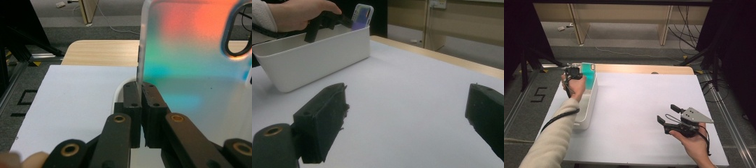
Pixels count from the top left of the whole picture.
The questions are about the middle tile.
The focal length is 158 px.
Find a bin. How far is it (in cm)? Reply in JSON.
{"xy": [318, 63], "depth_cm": 36.8}
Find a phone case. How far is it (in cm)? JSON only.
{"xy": [362, 16], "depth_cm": 44.9}
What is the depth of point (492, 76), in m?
0.383
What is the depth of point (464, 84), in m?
0.359
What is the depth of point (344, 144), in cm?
24.0
